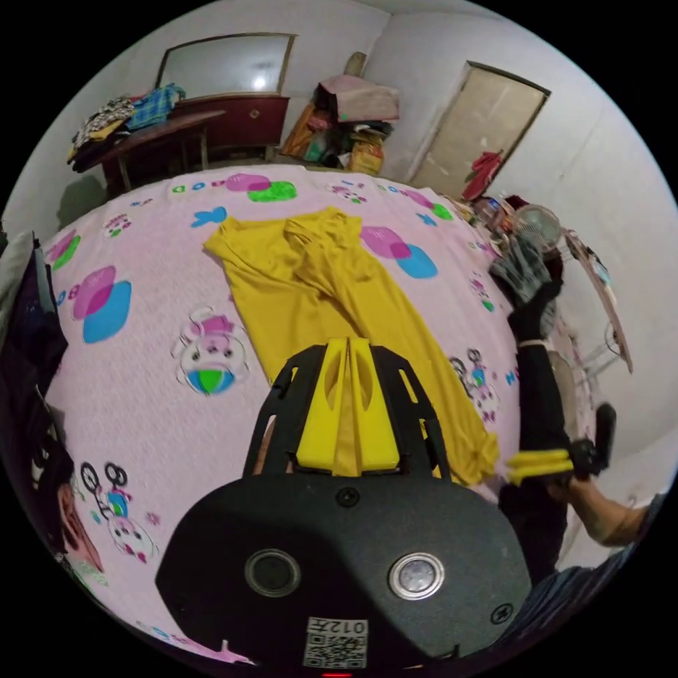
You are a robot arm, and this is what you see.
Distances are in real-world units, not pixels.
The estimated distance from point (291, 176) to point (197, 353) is 58.0 cm.
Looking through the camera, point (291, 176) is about 49.8 cm away.
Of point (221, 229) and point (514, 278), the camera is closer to point (221, 229).
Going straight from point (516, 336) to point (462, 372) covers 34.0 cm.
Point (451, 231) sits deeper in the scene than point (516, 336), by 14.8 cm.
